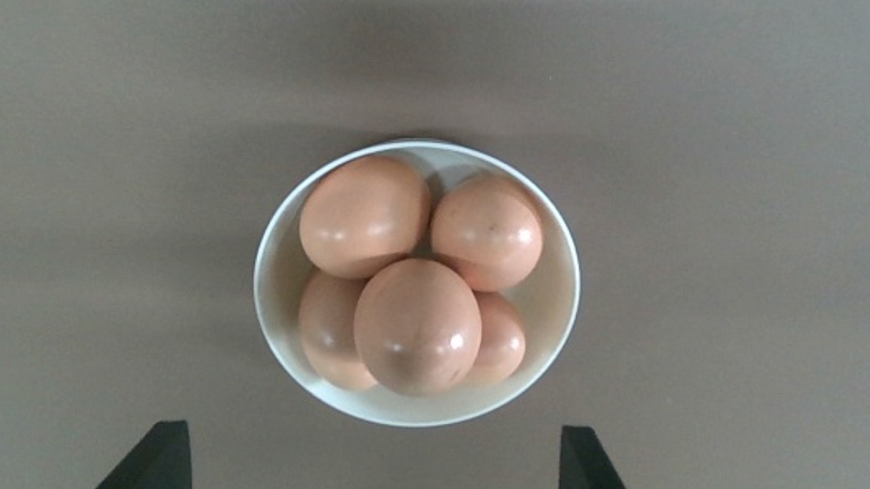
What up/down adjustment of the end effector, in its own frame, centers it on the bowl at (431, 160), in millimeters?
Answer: Up: 70 millimeters.
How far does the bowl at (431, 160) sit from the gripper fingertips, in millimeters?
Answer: About 112 millimeters.
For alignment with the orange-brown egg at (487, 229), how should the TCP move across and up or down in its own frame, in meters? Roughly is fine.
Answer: Right: 0.03 meters / up: 0.05 meters.
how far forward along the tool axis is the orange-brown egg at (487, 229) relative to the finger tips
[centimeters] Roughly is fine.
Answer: About 6 centimeters.
